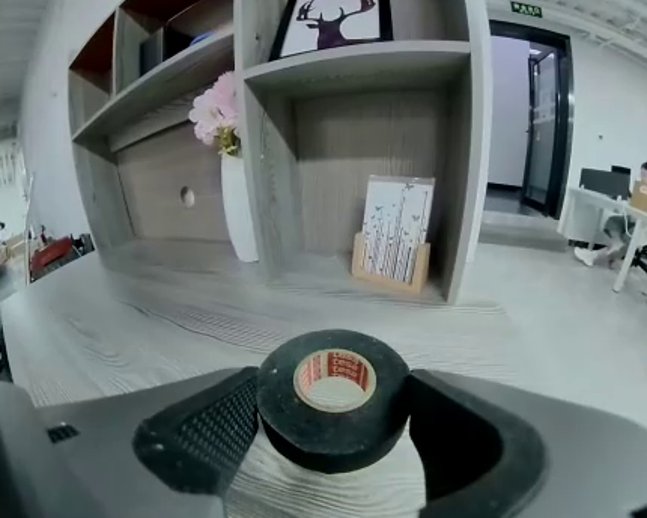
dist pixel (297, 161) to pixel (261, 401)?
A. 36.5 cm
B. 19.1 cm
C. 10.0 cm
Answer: A
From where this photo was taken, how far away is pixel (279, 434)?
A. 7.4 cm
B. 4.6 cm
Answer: A
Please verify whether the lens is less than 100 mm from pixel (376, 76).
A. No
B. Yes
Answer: A
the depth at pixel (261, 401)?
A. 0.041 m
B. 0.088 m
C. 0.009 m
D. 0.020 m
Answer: B
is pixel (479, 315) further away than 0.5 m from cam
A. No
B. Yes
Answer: A
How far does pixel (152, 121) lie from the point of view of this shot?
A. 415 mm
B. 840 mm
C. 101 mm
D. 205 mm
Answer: A
